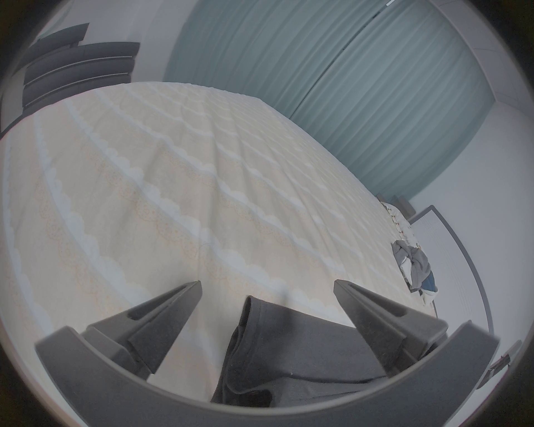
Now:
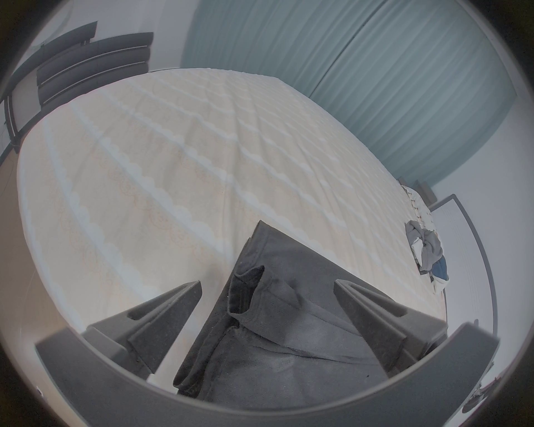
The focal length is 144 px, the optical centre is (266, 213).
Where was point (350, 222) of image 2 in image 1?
[347, 262]
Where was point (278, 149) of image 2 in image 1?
[265, 182]
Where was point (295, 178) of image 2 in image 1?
[287, 219]
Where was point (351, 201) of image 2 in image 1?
[345, 235]
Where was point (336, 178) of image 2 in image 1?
[328, 210]
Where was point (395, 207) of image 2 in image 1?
[380, 228]
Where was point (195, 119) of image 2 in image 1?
[162, 144]
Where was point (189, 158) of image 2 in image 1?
[148, 203]
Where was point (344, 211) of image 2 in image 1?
[340, 249]
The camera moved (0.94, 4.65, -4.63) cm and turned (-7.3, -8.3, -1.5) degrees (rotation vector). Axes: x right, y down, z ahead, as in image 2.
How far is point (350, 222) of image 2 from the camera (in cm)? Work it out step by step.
Same point in image 1: (347, 262)
Lens distortion: too large to triangulate
Depth by eye ≈ 26.7 cm
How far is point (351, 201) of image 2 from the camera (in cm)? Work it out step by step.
Same point in image 1: (345, 235)
Lens distortion: too large to triangulate
Depth by eye ≈ 31.3 cm
